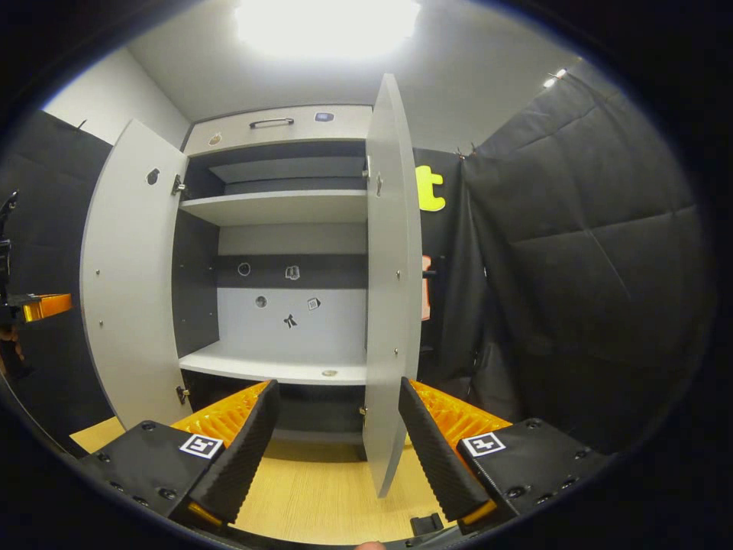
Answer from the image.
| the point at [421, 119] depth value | 110.3 cm |
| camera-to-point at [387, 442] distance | 20.9 cm |
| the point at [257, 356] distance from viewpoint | 53.8 cm |
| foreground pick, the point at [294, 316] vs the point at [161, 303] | The point at [161, 303] |
